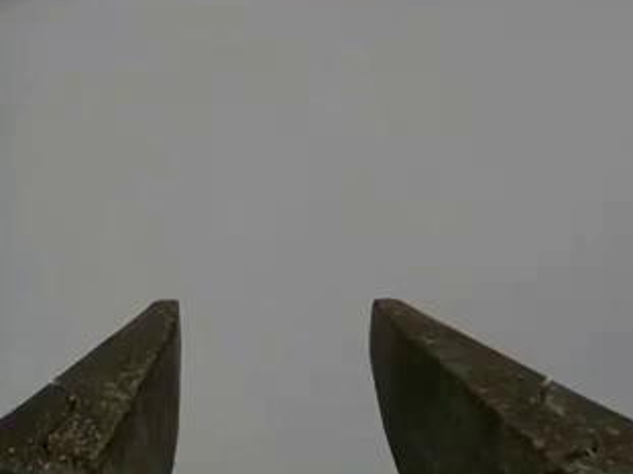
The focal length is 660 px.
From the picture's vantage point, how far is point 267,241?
350 mm

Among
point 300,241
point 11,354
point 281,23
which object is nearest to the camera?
point 11,354

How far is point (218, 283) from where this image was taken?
33.6cm

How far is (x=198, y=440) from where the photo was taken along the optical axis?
1.007 feet

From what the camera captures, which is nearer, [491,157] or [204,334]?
[204,334]

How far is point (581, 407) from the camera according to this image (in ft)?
0.244

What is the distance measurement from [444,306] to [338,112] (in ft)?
0.407

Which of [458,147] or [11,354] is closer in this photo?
[11,354]

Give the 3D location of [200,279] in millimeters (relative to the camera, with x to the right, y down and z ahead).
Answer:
(-60, 22, 335)

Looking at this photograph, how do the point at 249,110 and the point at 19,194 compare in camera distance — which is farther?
the point at 249,110

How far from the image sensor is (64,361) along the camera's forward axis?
0.306 metres

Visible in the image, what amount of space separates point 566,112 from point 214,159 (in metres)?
0.215

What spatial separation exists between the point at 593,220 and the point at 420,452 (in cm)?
33.5

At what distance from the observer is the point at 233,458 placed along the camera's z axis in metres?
0.307

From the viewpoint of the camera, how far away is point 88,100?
359mm

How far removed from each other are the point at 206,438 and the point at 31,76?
0.224m

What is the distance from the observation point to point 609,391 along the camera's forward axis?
0.357 meters

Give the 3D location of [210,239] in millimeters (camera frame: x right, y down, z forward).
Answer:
(-57, 1, 344)

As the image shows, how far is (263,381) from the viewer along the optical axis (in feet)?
1.060

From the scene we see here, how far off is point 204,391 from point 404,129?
0.188 meters

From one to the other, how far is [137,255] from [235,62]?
5.27 inches

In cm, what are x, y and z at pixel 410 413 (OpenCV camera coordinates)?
(1.2, 2.4, 9.3)

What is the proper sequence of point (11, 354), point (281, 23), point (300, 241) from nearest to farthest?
1. point (11, 354)
2. point (300, 241)
3. point (281, 23)
